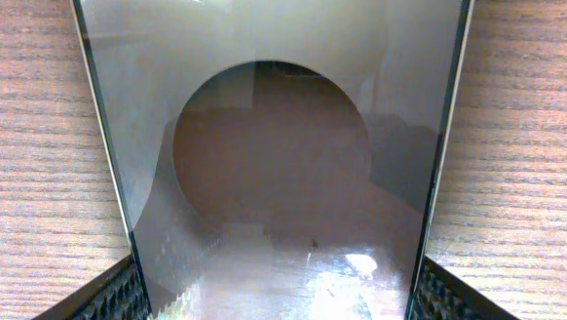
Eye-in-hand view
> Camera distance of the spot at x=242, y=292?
88 mm
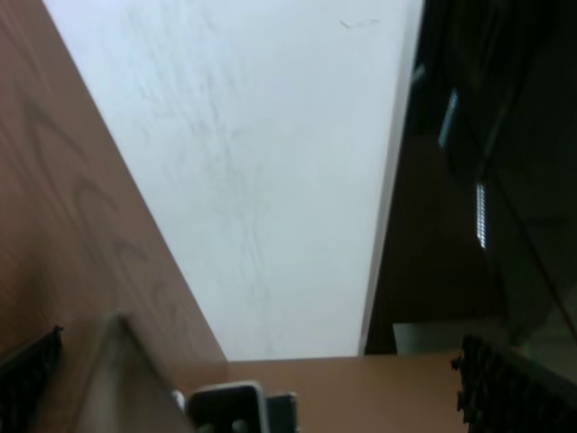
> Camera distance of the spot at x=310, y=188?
566 mm
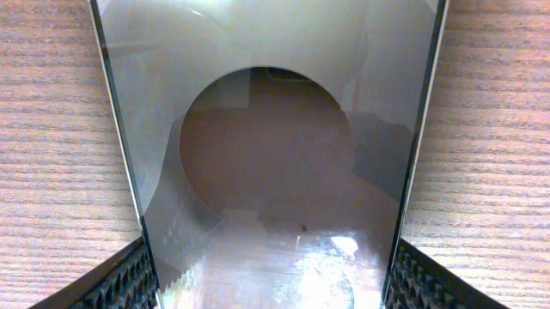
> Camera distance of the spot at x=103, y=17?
64 mm
